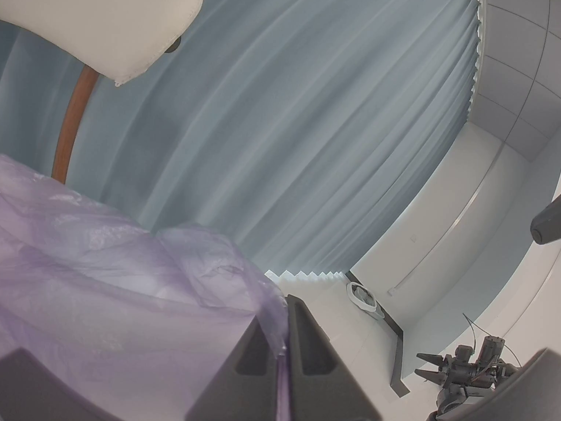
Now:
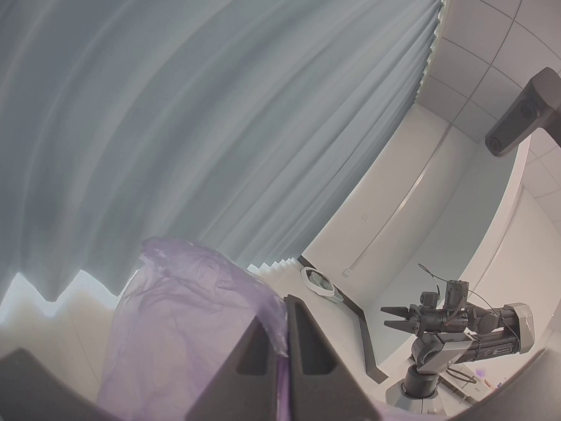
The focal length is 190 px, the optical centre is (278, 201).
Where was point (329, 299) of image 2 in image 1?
[371, 314]
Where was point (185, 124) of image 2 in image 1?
[261, 175]
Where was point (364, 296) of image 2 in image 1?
[406, 316]
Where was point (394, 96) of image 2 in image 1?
[438, 122]
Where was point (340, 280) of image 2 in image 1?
[384, 298]
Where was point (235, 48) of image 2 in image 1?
[292, 125]
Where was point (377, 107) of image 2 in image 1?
[419, 136]
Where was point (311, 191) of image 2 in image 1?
[357, 213]
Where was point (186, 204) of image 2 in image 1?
[257, 222]
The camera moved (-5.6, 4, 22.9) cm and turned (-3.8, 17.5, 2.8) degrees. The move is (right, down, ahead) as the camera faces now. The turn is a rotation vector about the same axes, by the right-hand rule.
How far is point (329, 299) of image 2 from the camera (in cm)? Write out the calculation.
In image 1: (371, 314)
Lens distortion: too large to triangulate
Depth ≈ 173.9 cm
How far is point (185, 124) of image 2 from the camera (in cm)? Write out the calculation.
In image 1: (261, 175)
Lens distortion: too large to triangulate
Depth ≈ 36.0 cm
